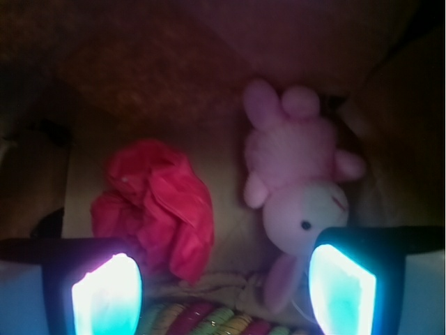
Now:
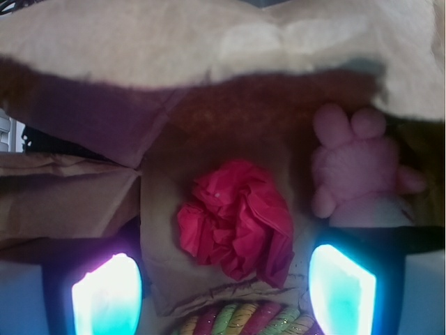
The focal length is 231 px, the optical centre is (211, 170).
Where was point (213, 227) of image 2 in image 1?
[131, 217]
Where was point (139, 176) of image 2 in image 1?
[66, 163]
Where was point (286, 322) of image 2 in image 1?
[213, 325]
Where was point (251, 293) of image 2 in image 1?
[178, 291]
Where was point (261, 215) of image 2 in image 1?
[163, 200]
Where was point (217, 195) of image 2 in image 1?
[124, 179]
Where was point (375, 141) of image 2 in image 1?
[308, 122]
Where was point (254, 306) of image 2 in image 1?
[182, 306]
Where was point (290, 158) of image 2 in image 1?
[229, 146]
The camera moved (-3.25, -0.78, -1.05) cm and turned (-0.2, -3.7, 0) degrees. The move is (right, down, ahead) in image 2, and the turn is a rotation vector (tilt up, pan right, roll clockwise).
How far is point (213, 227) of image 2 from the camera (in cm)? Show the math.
Match in image 1: (131, 217)
Lens distortion: small
Without the rotation = (131, 217) rotated by (0.2, 3.7, 0) degrees = (147, 215)
Disparity in x = 147 - 213 = -66 px
Pixels from centre = 147 - 211 = -64 px
Depth = (focal length * move right - pixels from centre * move ahead) / disparity = (231 * (-3.25) - (-64) * (-1.05)) / (-66) = (-750.75 - 67.2) / (-66) = -817.95 / (-66) = 12.4 cm
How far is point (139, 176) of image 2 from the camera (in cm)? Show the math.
Match in image 1: (66, 163)
Lens distortion: too large to triangulate
Estimated depth ~ 15.0 cm
